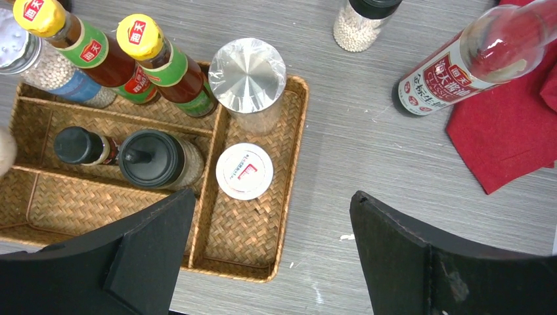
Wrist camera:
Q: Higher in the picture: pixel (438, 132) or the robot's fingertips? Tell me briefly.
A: In the picture, pixel (438, 132) appears higher than the robot's fingertips.
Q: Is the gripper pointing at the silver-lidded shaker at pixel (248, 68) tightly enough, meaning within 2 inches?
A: yes
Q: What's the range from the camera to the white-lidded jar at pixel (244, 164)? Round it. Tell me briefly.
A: About 12 inches from the camera.
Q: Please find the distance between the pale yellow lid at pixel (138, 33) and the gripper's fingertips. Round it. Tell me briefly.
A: 7 inches away.
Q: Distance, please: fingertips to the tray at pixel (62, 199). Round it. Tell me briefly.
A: It's 15 inches.
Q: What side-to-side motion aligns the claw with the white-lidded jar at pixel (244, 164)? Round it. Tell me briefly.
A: For the white-lidded jar at pixel (244, 164): 1 inch left.
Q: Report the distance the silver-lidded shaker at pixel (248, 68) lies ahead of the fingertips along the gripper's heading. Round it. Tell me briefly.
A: 5 inches forward.
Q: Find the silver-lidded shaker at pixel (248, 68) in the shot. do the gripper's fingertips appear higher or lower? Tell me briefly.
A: In the shot, the gripper's fingertips appear lower than the silver-lidded shaker at pixel (248, 68).
